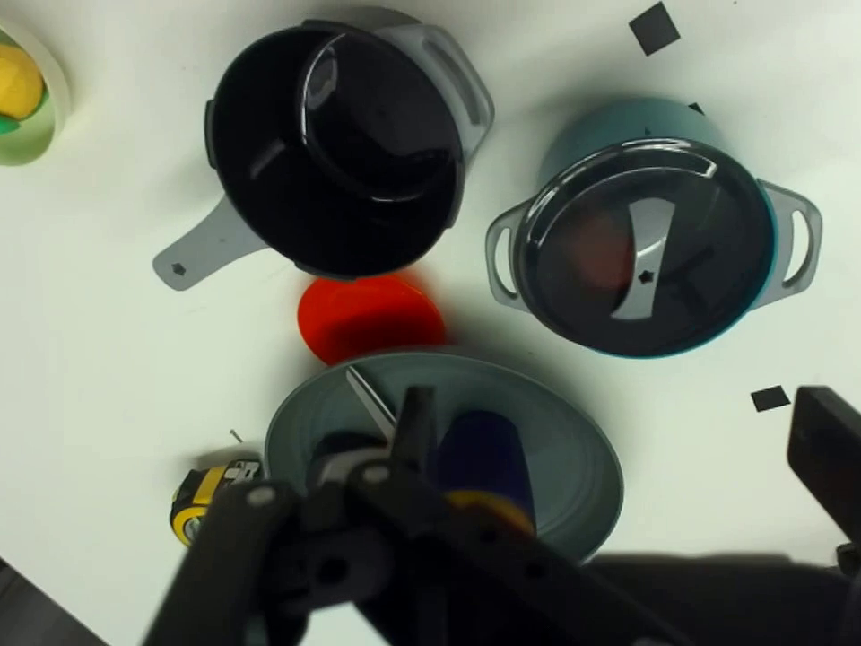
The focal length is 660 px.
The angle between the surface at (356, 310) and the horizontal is 3°.
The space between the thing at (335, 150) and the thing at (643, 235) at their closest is 18 millimetres.
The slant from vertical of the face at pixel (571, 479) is 75°.
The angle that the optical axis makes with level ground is 56°.
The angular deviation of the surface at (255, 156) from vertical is 8°.
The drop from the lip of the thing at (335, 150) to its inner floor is 82 millimetres.
